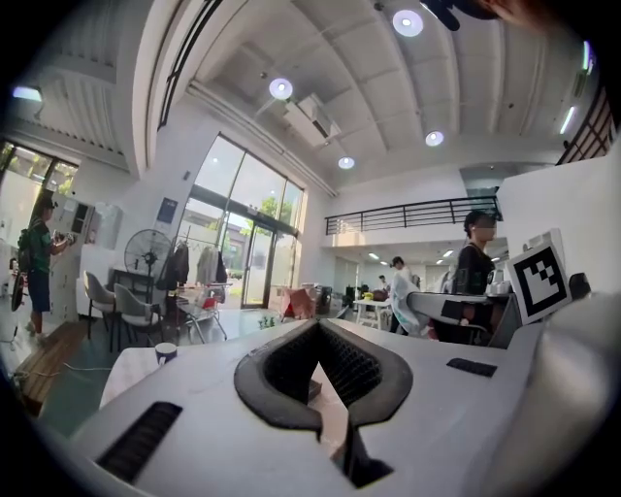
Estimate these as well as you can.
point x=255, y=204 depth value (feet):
13
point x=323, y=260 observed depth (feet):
19
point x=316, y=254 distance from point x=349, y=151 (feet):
14
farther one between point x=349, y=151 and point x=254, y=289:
point x=349, y=151
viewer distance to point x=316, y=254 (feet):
18
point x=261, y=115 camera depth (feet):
11
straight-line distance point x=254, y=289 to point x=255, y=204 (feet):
8
